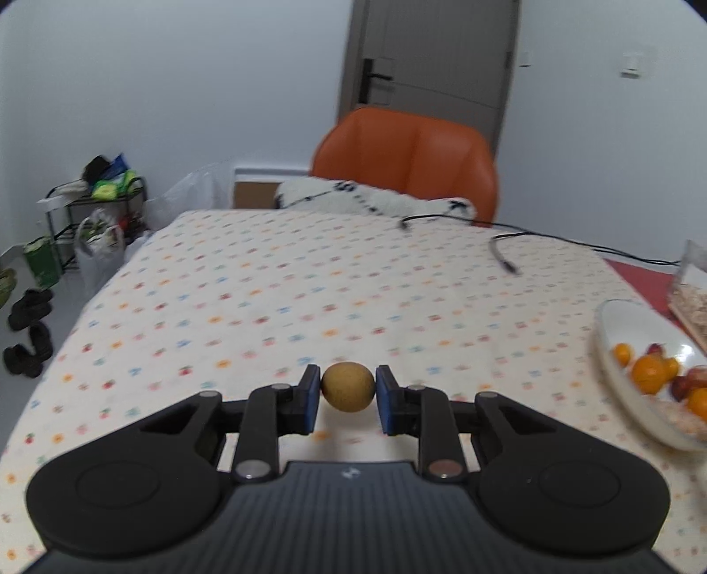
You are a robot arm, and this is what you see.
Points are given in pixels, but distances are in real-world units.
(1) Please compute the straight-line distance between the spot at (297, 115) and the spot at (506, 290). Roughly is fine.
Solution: 143cm
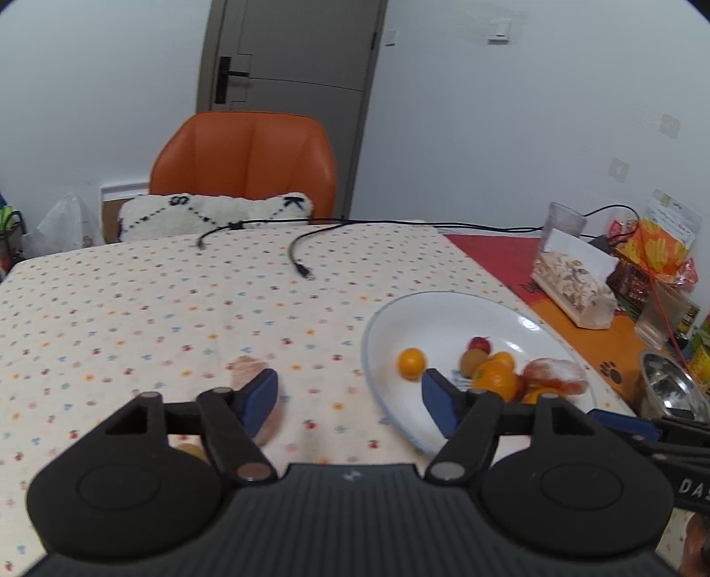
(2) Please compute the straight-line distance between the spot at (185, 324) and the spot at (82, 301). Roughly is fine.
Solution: 14cm
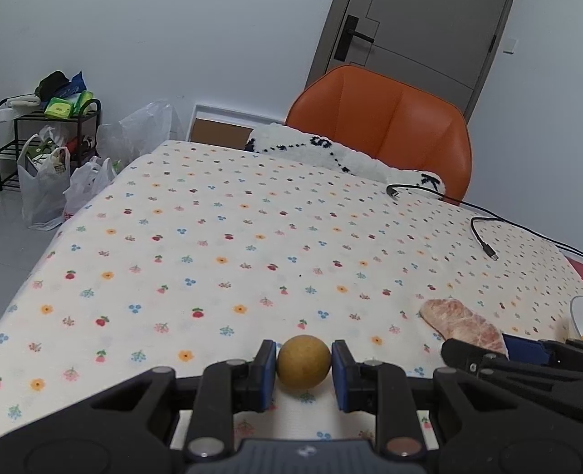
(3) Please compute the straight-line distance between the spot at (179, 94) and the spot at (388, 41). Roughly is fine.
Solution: 103cm
